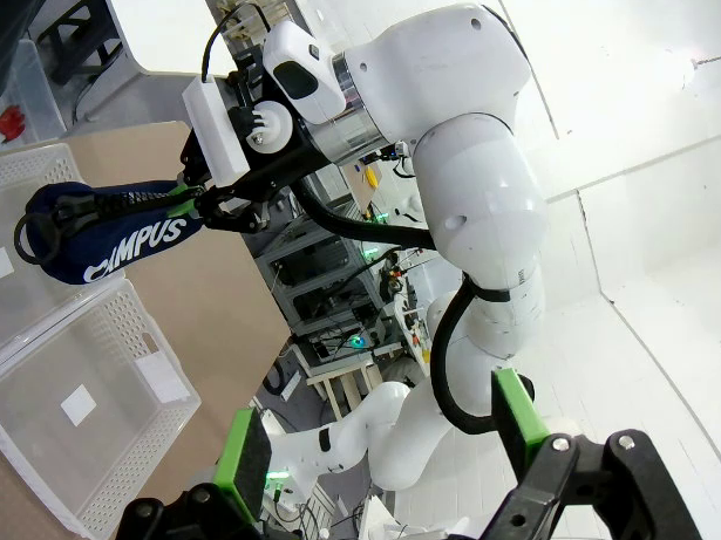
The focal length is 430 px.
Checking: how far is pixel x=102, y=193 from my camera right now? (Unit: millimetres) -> 303 mm
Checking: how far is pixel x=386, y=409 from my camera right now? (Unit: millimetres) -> 836 mm
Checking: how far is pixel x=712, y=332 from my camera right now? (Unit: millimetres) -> 2727 mm
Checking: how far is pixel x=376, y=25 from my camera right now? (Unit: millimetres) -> 3618 mm
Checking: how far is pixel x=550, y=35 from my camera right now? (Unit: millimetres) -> 3395 mm
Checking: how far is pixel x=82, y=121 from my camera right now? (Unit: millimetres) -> 1115 mm
